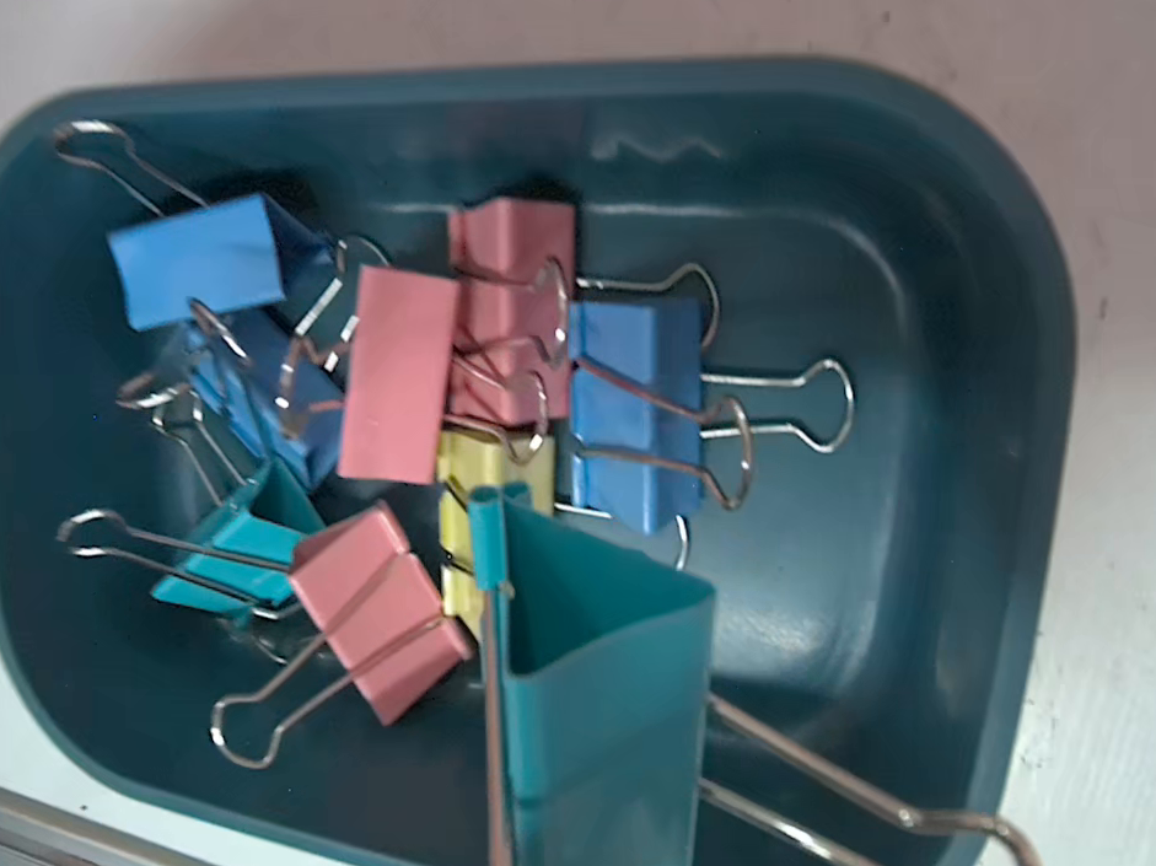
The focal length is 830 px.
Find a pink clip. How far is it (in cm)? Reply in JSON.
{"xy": [396, 387], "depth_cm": 21.5}
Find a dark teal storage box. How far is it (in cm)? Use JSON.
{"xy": [863, 219], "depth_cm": 19.2}
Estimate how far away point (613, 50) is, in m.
0.21
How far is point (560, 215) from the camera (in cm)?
20.9
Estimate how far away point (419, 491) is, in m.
0.24
